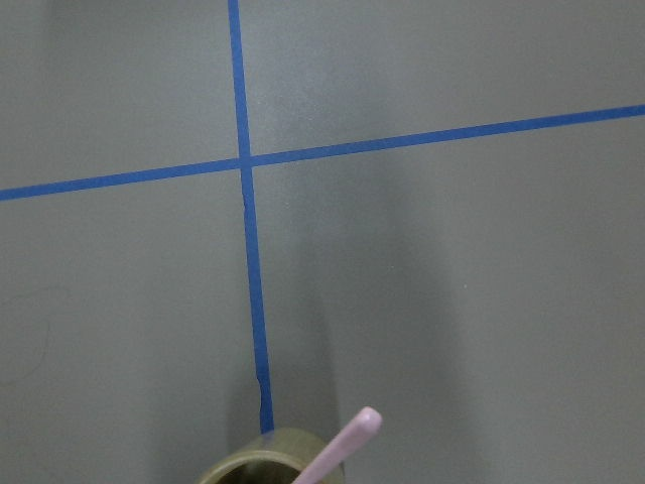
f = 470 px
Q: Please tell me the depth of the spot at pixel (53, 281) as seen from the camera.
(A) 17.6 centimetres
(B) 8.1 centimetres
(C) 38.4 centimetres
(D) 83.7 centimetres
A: C
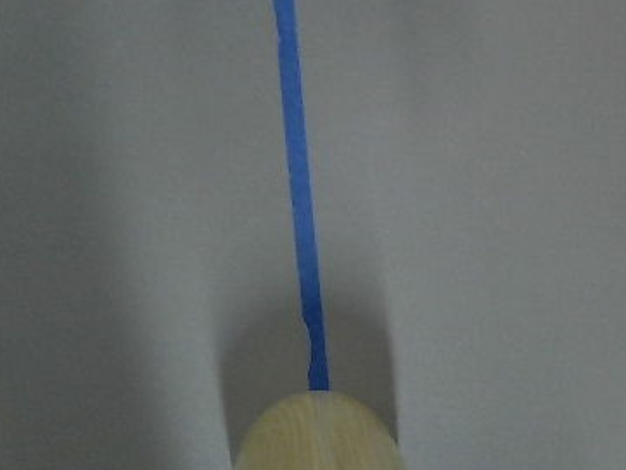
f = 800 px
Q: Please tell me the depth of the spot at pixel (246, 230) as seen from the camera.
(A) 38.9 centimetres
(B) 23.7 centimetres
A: A
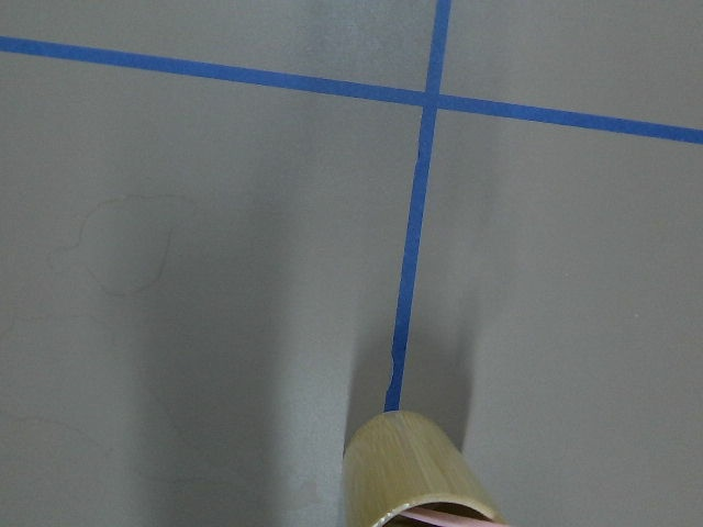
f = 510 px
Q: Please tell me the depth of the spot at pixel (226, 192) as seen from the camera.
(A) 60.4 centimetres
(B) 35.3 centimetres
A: B
